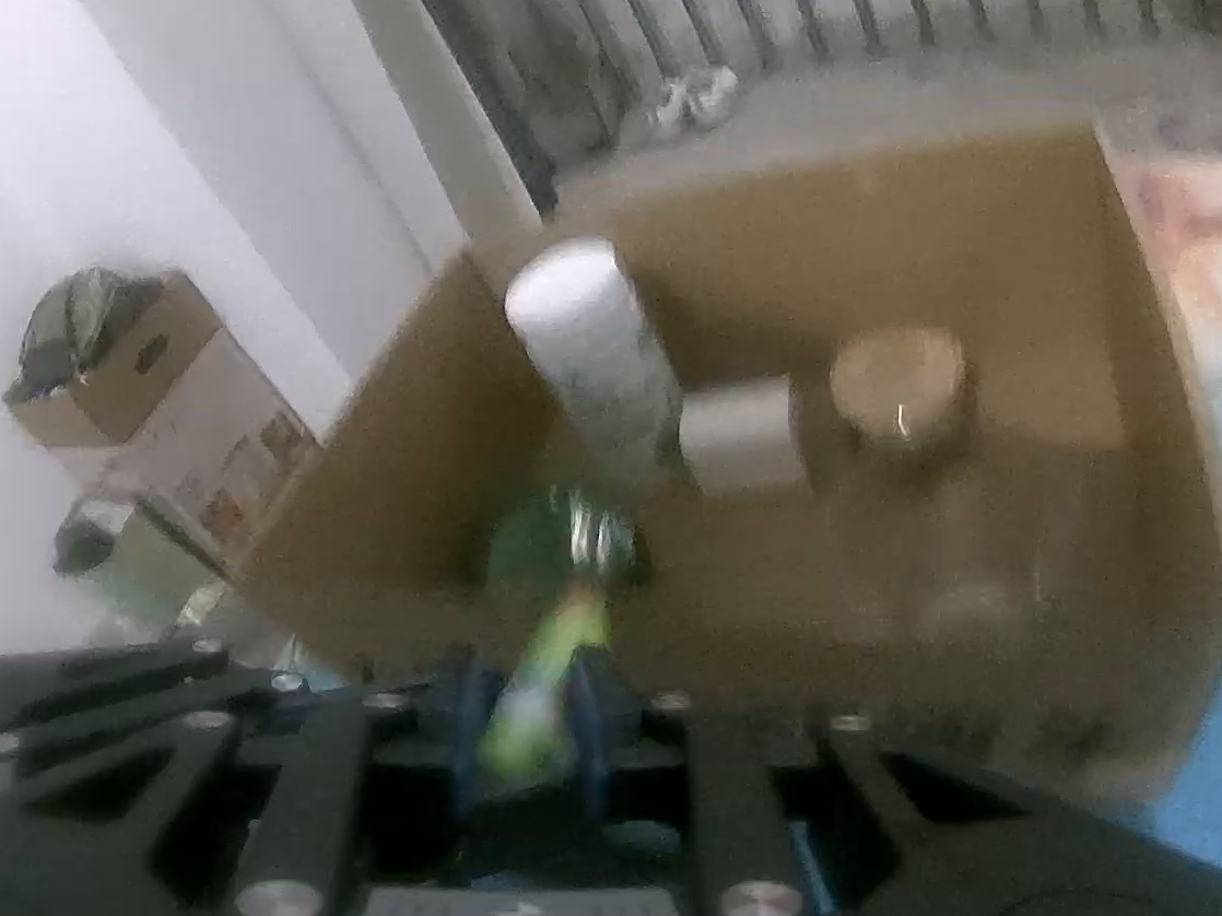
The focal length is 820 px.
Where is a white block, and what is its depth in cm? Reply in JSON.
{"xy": [731, 443], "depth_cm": 34.5}
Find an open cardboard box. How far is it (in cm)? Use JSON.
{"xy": [1165, 329], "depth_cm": 17.5}
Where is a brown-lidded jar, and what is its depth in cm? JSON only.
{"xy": [897, 400], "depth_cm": 30.3}
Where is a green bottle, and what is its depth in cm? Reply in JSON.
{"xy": [562, 542], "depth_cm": 32.8}
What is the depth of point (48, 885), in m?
0.054
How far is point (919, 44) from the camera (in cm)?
173.8
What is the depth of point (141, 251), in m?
1.320
